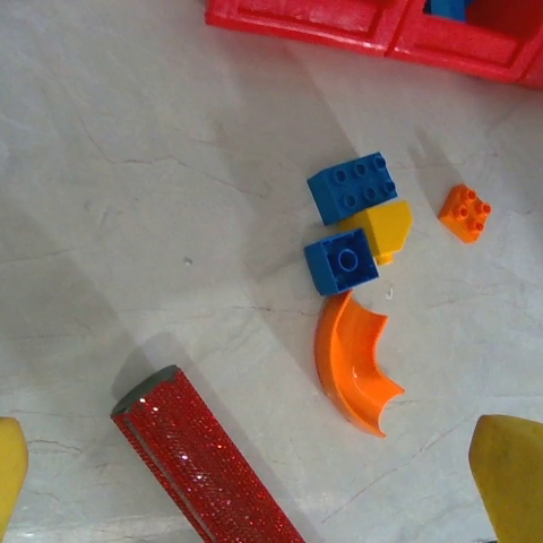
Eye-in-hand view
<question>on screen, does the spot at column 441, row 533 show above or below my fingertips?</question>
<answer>below</answer>
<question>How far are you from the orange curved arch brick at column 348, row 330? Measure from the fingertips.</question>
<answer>about 18.0 cm</answer>
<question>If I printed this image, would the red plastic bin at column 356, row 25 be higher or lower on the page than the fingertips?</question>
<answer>higher</answer>
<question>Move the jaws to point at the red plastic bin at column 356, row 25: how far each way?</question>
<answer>right 6.9 cm; up 9.0 cm</answer>
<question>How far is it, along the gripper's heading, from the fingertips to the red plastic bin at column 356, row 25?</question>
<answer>about 23.8 cm</answer>
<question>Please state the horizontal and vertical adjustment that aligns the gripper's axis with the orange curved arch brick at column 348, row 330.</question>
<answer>right 6.2 cm; down 7.3 cm</answer>
